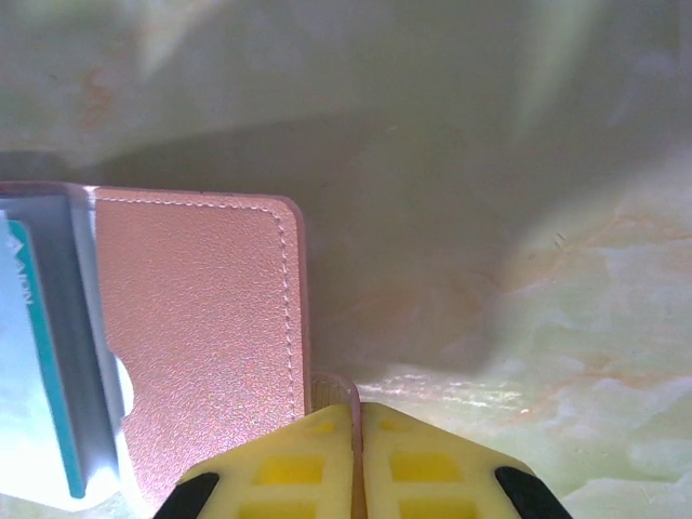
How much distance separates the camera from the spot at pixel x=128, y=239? 4.0 in.
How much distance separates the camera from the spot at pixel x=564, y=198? 3.6 in.
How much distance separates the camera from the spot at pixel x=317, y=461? 2.7 in.
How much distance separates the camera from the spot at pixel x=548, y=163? 3.5 in.
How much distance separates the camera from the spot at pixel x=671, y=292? 3.6 in.
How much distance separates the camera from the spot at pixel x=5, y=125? 4.6 in.
